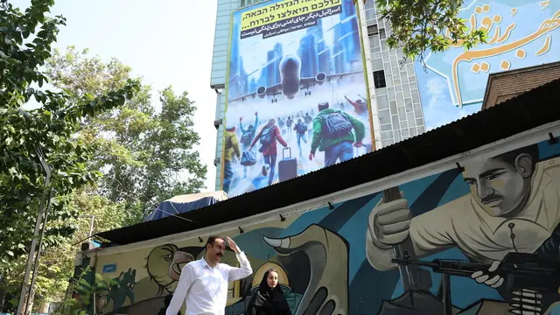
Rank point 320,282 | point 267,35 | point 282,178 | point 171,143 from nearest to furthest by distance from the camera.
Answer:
point 320,282, point 171,143, point 282,178, point 267,35

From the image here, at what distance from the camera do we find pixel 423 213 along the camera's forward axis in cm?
554

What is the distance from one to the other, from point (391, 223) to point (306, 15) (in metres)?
30.9

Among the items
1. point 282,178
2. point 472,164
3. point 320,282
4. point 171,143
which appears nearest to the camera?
point 472,164

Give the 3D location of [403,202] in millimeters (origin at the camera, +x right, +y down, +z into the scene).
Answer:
(1747, 636, 5770)

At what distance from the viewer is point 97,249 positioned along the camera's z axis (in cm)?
1065

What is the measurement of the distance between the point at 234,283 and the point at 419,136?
461 centimetres

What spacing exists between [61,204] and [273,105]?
26.0 metres

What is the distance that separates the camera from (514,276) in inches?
178

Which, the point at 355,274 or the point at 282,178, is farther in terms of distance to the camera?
the point at 282,178

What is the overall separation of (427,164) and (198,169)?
20854 millimetres

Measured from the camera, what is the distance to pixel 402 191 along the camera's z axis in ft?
19.1

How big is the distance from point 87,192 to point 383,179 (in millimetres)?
17678

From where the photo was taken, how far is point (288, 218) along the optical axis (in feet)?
23.9

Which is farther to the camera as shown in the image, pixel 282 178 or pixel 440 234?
pixel 282 178

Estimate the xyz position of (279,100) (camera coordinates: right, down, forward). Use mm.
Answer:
(-34, -4485, 32000)

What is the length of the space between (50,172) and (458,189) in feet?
17.8

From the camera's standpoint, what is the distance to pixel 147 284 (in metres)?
9.39

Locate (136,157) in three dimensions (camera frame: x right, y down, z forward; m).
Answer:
(-7.58, 0.02, 21.66)

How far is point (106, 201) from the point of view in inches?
747

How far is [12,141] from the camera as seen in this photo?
5617 millimetres

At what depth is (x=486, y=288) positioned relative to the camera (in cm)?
471

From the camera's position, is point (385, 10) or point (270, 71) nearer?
point (385, 10)
